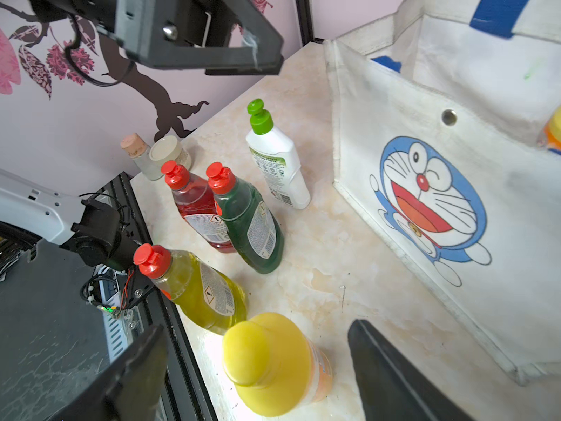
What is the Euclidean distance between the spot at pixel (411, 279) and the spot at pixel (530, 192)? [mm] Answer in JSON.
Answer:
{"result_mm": 218}
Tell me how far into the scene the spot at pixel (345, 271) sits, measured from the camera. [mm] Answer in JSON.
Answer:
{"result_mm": 374}
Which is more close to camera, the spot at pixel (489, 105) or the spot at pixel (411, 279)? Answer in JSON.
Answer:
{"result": "spot at pixel (489, 105)"}
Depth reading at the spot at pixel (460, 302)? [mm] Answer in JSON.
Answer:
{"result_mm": 307}
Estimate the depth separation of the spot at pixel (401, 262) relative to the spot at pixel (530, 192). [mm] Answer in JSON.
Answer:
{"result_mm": 206}
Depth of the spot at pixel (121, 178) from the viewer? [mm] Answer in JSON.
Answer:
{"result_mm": 651}
